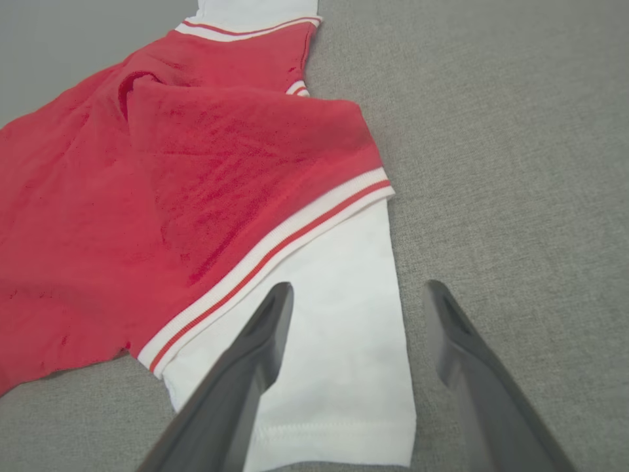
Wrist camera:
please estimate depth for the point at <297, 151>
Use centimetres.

The camera is separated from the point at <297, 151> by 16.2 cm.

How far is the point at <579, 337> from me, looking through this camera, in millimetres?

The distance between the lens and the point at <579, 337> is 103 mm.

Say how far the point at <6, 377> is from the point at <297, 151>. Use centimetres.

The estimated distance from the point at <297, 151> to the point at <6, 377> is 24.3 cm.

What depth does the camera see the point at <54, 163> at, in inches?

The range from the camera to the point at <54, 163> is 11.4 in.

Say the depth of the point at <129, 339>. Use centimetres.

From the lens, the point at <129, 339> is about 18.5 cm away.

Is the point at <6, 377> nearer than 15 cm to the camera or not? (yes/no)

no

